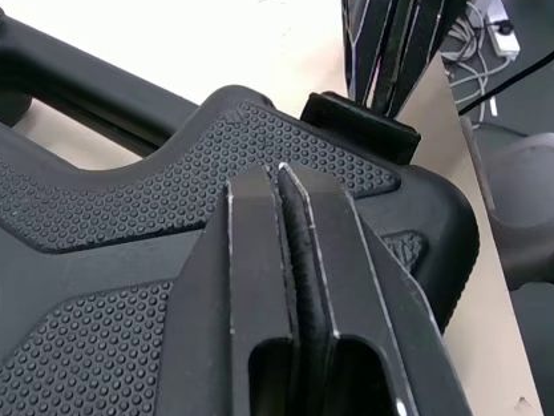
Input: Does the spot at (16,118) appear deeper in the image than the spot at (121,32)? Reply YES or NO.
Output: NO
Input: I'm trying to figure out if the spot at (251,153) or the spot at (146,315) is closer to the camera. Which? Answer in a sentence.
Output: The closer one is the spot at (146,315).
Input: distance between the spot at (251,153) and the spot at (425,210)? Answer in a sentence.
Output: My estimate is 40 mm.
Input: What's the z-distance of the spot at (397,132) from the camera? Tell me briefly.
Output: 133 mm.
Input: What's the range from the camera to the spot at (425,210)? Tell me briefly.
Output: About 113 mm from the camera.
